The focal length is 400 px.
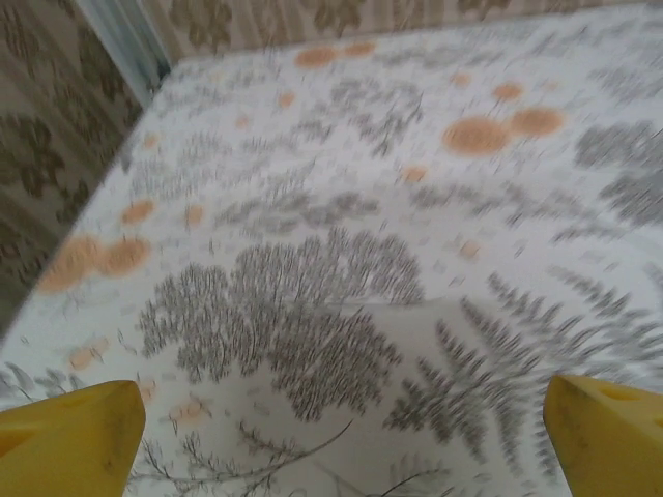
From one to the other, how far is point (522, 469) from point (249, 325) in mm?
137

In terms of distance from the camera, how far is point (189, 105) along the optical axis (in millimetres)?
358

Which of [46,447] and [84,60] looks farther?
[84,60]

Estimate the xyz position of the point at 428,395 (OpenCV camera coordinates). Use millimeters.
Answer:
(40, 63, 174)

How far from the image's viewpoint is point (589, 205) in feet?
0.716

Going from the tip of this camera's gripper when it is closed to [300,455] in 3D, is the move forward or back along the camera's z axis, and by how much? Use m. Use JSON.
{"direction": "forward", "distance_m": 0.074}

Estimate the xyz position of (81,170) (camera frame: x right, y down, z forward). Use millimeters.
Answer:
(-242, -75, 380)

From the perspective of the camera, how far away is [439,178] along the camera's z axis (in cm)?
25.0

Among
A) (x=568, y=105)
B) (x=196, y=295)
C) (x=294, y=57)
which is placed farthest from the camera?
(x=294, y=57)

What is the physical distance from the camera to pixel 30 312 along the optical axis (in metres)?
0.242

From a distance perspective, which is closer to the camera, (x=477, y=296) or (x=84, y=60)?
(x=477, y=296)

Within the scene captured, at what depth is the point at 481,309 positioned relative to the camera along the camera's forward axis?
0.635ft

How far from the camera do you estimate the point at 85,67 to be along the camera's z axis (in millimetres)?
390

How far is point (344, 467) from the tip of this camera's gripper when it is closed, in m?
0.088

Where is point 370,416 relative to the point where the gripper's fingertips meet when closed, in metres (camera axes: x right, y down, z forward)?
(0.013, 0.038, 0.079)

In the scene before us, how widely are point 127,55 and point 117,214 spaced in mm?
244

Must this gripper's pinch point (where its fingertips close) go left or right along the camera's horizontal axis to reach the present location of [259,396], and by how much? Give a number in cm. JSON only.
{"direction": "left", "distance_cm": 3.7}

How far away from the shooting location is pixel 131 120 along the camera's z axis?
1.465 ft

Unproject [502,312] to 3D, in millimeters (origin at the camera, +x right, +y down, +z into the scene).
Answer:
(80, 30, 190)

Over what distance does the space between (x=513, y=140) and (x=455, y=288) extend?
119 millimetres

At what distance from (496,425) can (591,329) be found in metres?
0.062

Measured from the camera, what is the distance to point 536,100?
0.279 meters

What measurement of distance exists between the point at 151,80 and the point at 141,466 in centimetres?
41.6

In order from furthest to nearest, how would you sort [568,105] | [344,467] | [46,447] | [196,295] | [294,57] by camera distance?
[294,57] → [568,105] → [196,295] → [344,467] → [46,447]

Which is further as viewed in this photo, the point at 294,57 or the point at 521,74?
the point at 294,57

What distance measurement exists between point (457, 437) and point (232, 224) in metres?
0.175

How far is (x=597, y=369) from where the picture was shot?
0.168 meters
